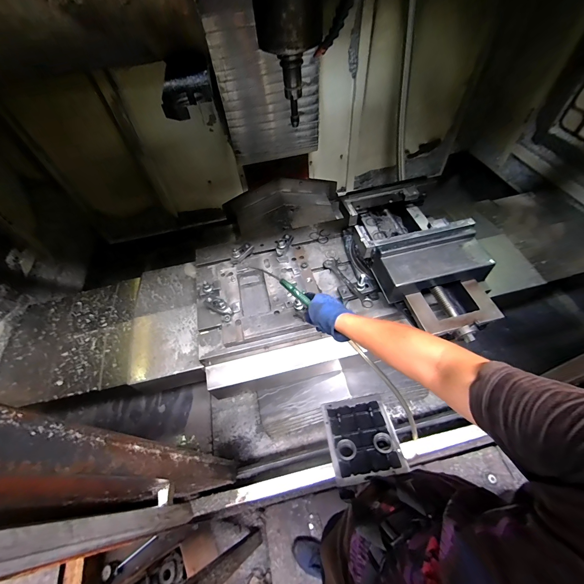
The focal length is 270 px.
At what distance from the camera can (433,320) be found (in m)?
0.72

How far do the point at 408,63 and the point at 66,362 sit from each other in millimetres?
1712

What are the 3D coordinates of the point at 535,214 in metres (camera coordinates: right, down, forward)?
(1.062, -0.337, 1.198)

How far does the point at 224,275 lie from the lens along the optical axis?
3.226ft

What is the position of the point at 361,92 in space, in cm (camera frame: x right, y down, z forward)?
(32.8, -93.8, 129.6)

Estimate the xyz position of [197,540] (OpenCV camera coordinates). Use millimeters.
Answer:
(-366, 963, 1066)

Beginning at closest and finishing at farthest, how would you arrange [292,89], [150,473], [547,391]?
[547,391], [150,473], [292,89]

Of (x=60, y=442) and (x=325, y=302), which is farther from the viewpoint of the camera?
(x=325, y=302)

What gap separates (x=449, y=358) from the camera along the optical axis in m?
0.36

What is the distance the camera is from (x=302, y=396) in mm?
996

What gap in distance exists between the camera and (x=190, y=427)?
113.8 centimetres

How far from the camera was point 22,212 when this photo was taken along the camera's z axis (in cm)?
118.8

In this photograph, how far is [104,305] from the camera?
105.4 cm

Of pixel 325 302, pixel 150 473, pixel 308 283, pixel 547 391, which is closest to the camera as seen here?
pixel 547 391

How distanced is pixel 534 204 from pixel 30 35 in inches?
65.93

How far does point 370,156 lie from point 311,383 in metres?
1.26

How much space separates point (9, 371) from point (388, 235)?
1.36m

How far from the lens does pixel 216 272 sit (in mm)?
1007

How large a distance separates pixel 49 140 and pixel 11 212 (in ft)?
1.12

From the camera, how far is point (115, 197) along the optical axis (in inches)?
55.53

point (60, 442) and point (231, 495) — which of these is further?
point (231, 495)

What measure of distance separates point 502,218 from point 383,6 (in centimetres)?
94.8
